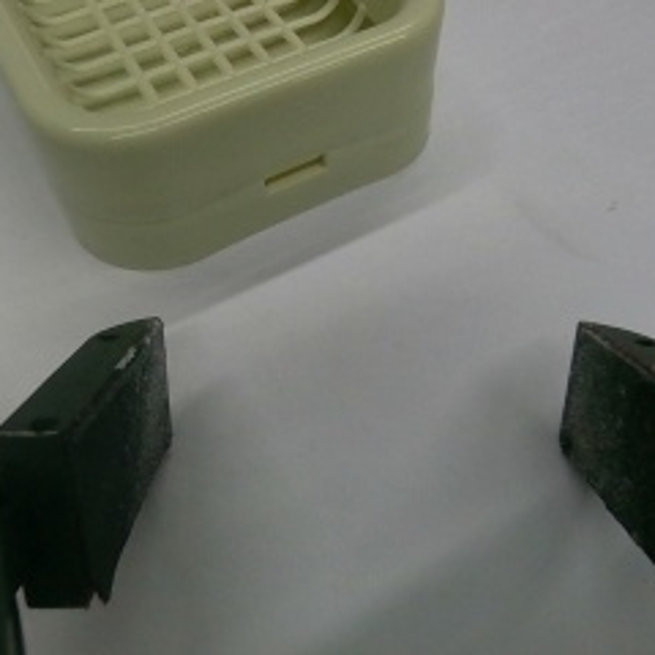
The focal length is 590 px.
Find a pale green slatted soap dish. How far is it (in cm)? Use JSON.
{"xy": [216, 110], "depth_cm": 9.9}
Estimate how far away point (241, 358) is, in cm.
11.0
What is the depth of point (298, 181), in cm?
11.9
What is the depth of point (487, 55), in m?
0.155
